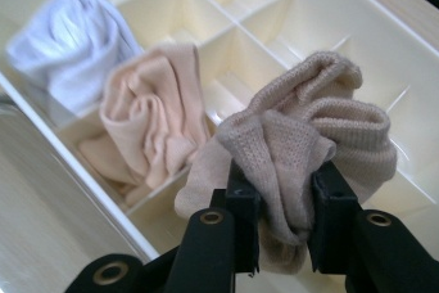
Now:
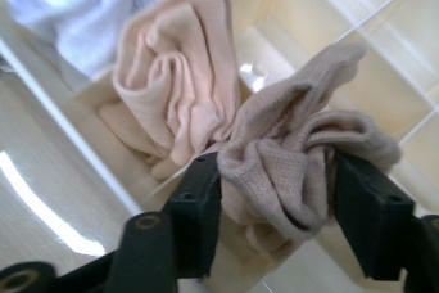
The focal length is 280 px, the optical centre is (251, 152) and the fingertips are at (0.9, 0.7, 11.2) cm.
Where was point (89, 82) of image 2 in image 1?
[75, 119]
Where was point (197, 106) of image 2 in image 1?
[170, 137]
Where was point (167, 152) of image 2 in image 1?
[142, 178]
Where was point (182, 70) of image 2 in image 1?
[158, 108]
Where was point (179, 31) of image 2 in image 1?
[156, 78]
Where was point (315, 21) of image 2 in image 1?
[265, 74]
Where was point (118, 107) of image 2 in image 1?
[98, 142]
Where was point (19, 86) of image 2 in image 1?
out of view
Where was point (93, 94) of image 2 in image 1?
[76, 130]
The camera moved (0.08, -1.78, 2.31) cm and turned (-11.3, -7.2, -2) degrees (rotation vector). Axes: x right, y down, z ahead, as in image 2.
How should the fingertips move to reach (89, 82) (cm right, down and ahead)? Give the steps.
Match in image 1: (75, 119)
Lens distortion: small
Without the rotation = (75, 119) rotated by (11.3, 7.2, 2) degrees = (116, 60)
Shift in x = 116 − 89 = 27 px
Pixels from centre = 116 − 251 = -135 px
Depth = (focal length × move right − pixels from centre × move ahead) ÷ shift = (280 × 0.08 − (-135) × 2.31) ÷ 27 = (22.4 − (-311.85)) ÷ 27 = 334.25 ÷ 27 = 12.4 cm
Right of the camera = (x − centre x) × depth ÷ focal length = (89 − 251) × 12.4 ÷ 280 = -7.2 cm
Down from the camera = (y − centre y) × depth ÷ focal length = (82 − 152) × 12.4 ÷ 280 = -3.1 cm
From the fingertips = (right, down, depth) − fingertips = (-7.2, -3.1, 12.4) − (0.9, 0.7, 11.2) = (-8.1, -3.8, 1.2) cm
Is that point where the fingertips would close? no
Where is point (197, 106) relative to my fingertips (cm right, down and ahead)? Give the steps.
Match in image 1: (170, 137)
Lens distortion: small
Without the rotation = (170, 137) rotated by (11.3, 7.2, 2) degrees = (207, 79)
Shift in y = 79 − 106 = -27 px
Pixels from centre = 79 − 152 = -73 px
Depth = (focal length × move down − pixels from centre × move ahead) ÷ shift = (280 × (-1.78) − (-73) × 2.31) ÷ (-27) = (-498.4 − (-168.63)) ÷ (-27) = -329.77 ÷ (-27) = 12.2 cm
Right of the camera = (x − centre x) × depth ÷ focal length = (197 − 251) × 12.2 ÷ 280 = -2.4 cm
Down from the camera = (y − centre y) × depth ÷ focal length = (106 − 152) × 12.2 ÷ 280 = -2.0 cm
From the fingertips = (right, down, depth) − fingertips = (-2.4, -2.0, 12.2) − (0.9, 0.7, 11.2) = (-3.3, -2.7, 1.0) cm
Is that point where the fingertips would close? no
